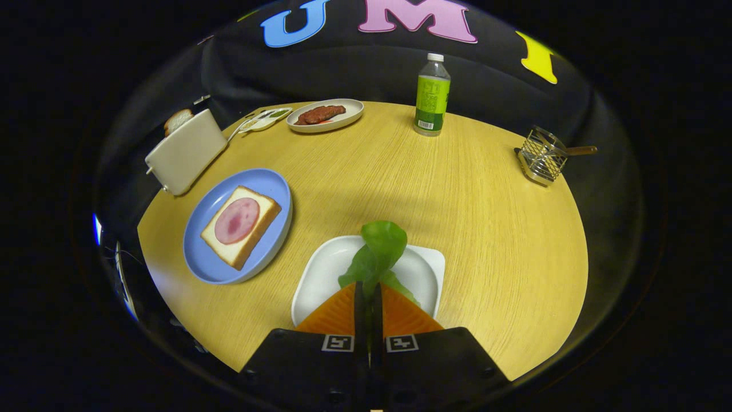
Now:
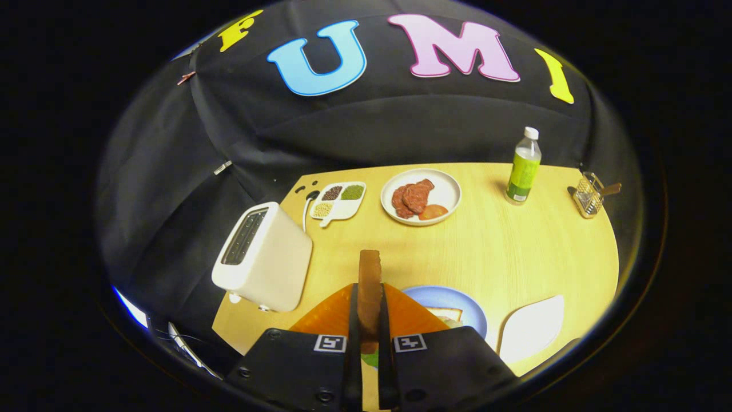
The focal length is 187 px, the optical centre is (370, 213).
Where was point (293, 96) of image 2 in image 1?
[266, 48]
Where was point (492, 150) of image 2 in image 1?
hidden
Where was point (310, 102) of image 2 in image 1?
[277, 52]
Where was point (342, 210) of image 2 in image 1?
[261, 123]
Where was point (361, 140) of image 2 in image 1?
[308, 79]
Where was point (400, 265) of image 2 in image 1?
[268, 161]
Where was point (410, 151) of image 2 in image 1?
[348, 90]
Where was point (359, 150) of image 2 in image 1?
[306, 87]
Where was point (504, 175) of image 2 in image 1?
hidden
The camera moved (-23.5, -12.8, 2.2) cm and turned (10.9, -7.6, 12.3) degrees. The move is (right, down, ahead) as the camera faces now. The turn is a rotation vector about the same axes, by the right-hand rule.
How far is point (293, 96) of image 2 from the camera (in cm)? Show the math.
Same point in image 1: (266, 48)
Lens distortion: too large to triangulate
Depth by eye ≈ 48.2 cm
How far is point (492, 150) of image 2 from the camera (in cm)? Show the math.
Same point in image 1: hidden, so can't triangulate
Depth by eye ≈ 50.7 cm
